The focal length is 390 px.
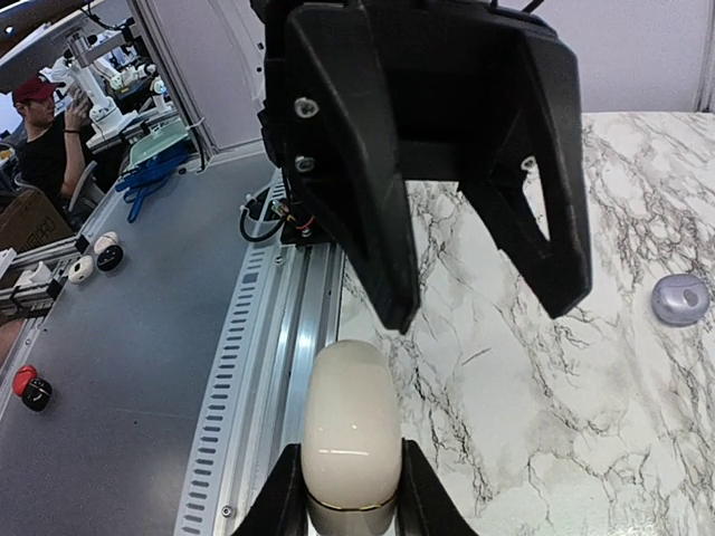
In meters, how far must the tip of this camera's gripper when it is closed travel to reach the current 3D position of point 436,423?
0.204

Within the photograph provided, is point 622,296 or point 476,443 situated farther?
point 622,296

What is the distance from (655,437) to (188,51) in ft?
2.628

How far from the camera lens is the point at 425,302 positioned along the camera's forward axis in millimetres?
354

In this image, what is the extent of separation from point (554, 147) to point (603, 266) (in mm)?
318

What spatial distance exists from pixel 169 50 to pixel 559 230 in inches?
27.64

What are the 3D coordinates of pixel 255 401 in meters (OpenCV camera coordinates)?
(-0.083, 0.121, 0.324)

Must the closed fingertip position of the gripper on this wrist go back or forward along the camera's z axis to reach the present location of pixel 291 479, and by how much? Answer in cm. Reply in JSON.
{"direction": "back", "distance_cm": 1.9}

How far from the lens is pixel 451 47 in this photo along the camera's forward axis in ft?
0.327

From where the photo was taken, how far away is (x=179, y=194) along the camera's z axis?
24.80 inches

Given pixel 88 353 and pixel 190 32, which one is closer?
pixel 88 353

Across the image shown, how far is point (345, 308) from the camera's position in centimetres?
37.1

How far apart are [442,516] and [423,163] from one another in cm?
11.6

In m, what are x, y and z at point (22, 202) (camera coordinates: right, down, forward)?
(-2.039, -0.394, 1.794)

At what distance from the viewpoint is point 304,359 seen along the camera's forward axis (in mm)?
344

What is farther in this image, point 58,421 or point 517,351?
point 58,421

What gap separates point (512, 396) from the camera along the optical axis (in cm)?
27.1

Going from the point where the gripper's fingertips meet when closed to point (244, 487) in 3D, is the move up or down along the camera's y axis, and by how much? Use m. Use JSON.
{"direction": "down", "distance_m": 0.128}

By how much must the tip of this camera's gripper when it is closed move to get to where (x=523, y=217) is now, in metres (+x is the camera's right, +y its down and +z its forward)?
(0.053, -0.067, 0.018)

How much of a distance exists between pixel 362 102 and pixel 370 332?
28.4 cm

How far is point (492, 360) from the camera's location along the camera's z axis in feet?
0.976

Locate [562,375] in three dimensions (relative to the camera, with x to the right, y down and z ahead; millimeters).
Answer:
(173, 89, 270)

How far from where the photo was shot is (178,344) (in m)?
0.392

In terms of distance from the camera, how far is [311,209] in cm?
12.0

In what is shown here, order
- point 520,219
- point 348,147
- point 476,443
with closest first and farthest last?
point 348,147
point 520,219
point 476,443

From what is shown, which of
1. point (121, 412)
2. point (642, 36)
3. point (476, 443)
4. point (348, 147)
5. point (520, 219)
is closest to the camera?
point (348, 147)

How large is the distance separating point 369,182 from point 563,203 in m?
0.048
